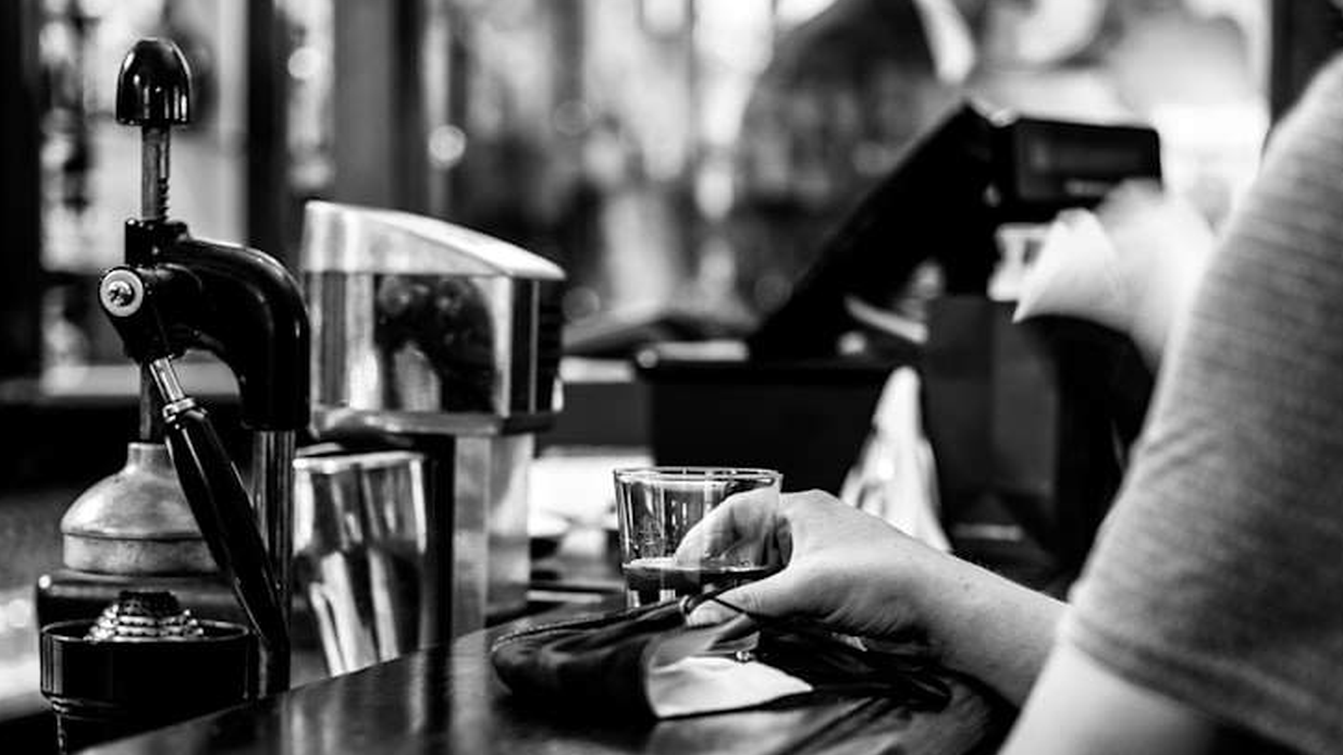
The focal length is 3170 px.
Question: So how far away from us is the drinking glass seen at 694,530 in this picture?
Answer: 1.77 m

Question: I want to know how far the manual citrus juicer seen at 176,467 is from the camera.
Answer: 1.71 m

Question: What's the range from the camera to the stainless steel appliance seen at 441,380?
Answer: 2.09 m

